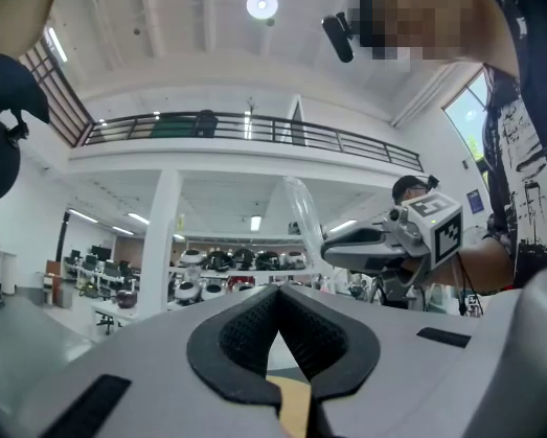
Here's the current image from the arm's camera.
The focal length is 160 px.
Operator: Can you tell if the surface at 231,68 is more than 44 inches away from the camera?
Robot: yes
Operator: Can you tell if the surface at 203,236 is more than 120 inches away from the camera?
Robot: no
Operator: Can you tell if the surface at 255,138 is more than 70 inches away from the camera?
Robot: yes
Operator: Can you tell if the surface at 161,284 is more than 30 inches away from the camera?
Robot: yes
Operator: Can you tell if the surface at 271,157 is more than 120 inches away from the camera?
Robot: no
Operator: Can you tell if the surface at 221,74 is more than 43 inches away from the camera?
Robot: yes
